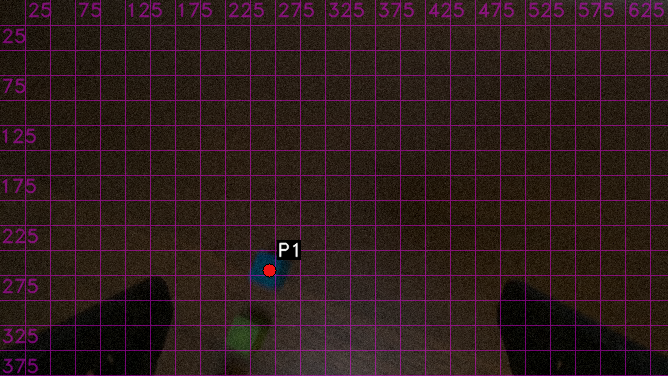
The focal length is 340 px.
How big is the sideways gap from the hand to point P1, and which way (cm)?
6 left
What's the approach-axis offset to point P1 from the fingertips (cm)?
17
